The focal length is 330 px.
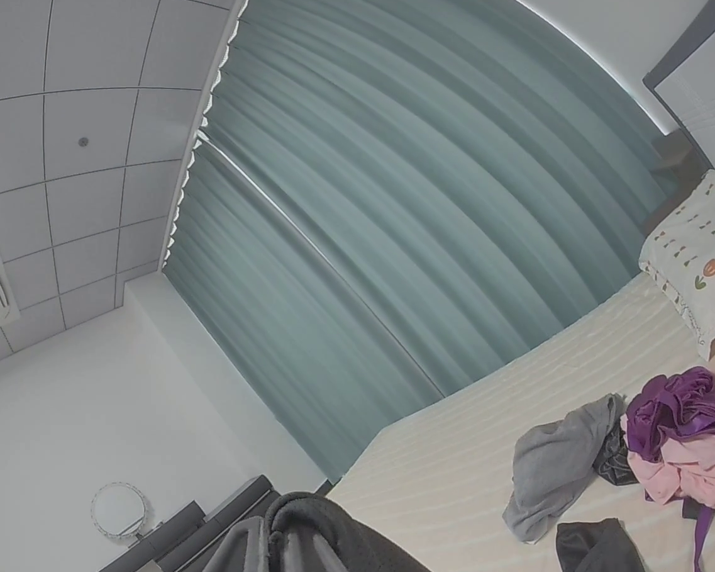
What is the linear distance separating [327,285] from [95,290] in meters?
2.33

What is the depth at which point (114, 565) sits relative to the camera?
131.0 cm

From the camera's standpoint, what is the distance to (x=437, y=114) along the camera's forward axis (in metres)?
1.56

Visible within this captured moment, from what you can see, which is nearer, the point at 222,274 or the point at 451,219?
the point at 451,219

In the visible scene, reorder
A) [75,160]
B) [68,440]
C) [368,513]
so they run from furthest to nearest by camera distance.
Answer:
1. [68,440]
2. [75,160]
3. [368,513]

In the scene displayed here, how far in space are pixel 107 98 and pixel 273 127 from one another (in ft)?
3.48

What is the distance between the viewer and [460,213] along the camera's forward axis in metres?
1.65

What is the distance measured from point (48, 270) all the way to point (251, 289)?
5.682 ft

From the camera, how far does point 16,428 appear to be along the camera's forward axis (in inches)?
63.43

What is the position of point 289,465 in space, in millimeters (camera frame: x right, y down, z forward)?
(-575, 1668, 2695)

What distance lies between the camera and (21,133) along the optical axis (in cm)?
115.4

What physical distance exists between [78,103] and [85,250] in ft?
4.24

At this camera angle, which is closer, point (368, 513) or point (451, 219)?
point (368, 513)

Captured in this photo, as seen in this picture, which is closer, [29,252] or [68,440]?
[29,252]

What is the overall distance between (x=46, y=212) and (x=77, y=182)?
30.8 cm

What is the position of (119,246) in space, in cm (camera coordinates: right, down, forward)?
(-207.7, -44.9, 243.1)

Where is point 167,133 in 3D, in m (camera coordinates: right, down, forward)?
(-1.318, -1.209, 2.098)

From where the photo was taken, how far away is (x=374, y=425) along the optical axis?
230.0 cm

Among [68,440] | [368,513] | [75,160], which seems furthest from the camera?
[68,440]

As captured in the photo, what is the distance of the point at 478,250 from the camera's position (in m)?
1.66

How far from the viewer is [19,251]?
1.55m

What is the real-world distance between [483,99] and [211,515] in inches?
129.09

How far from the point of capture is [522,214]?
59.75 inches
